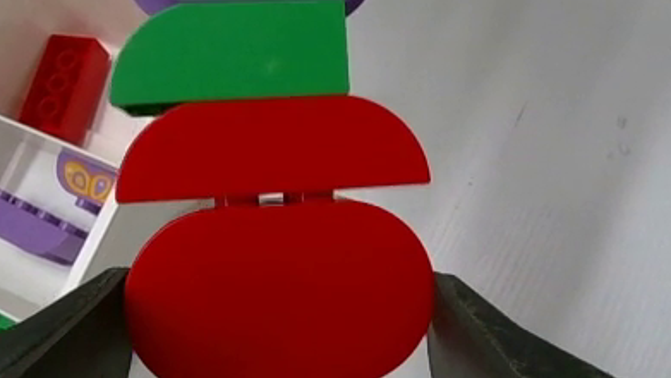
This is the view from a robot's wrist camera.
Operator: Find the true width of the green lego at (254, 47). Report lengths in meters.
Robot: 0.019 meters
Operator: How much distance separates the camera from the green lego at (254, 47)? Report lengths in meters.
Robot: 0.130 meters
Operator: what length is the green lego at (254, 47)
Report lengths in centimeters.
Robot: 4.5 centimeters
